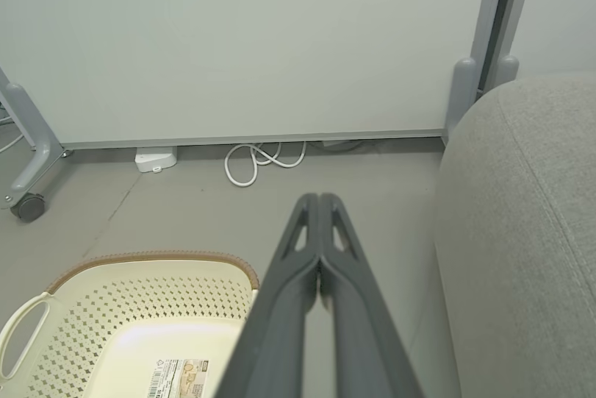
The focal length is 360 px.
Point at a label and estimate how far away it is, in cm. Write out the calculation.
Pixel: (178, 377)
Endpoints: (151, 380), (206, 380)
Apparent size = 206 - 151 = 55 px
True size ~ 8.2 cm
Depth = focal length * true size / apparent size = 360 * 8.2 / 55 = 53.7 cm
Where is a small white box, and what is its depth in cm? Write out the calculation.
Pixel: (156, 160)
Endpoints: (135, 159), (176, 159)
Apparent size = 176 - 135 = 41 px
True size ~ 9.8 cm
Depth = focal length * true size / apparent size = 360 * 9.8 / 41 = 86.0 cm
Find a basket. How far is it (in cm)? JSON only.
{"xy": [109, 384], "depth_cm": 51.0}
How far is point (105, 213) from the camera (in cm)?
78.6
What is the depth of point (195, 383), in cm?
50.3
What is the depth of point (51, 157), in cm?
84.4
